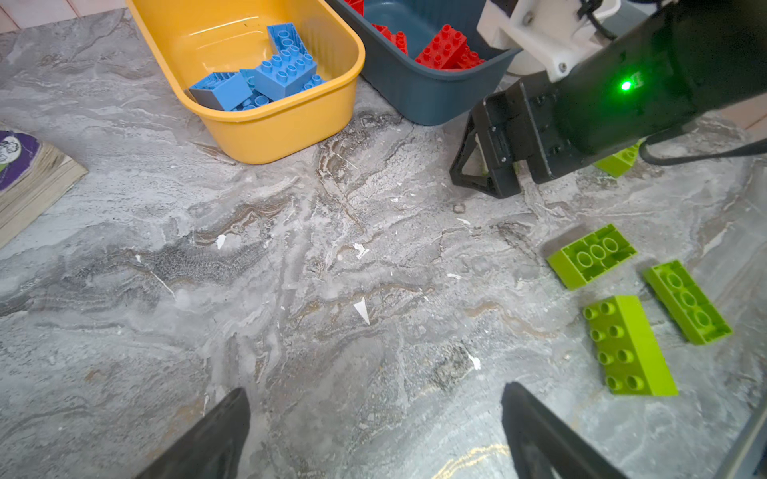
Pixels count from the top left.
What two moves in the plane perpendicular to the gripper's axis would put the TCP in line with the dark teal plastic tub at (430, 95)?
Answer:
right 5.6 centimeters and up 9.3 centimeters
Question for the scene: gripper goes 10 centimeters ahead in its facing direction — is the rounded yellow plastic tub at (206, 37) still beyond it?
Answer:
yes
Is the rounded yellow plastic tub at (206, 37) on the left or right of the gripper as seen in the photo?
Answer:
left
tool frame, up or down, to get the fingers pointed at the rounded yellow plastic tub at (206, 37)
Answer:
up
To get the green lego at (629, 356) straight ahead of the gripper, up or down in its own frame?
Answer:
down
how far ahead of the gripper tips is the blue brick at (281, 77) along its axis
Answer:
22.3 centimeters
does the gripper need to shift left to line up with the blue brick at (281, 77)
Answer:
yes
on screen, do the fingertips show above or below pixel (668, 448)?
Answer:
above
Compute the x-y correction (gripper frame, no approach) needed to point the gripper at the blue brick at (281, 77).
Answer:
left 8.3 centimeters and up 10.7 centimeters
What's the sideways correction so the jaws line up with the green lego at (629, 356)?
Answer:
right 17.9 centimeters
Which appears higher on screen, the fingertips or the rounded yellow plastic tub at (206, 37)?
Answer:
the rounded yellow plastic tub at (206, 37)
